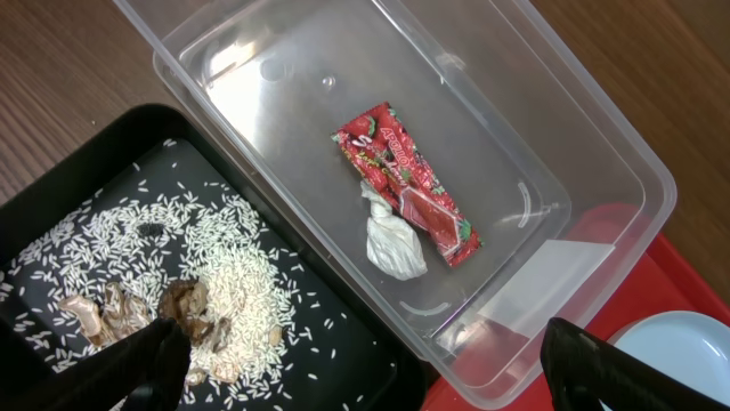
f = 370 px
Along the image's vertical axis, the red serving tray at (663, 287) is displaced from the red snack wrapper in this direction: down.
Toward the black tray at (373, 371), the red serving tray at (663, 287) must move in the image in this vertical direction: down.
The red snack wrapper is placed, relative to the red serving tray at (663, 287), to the left in this shot.
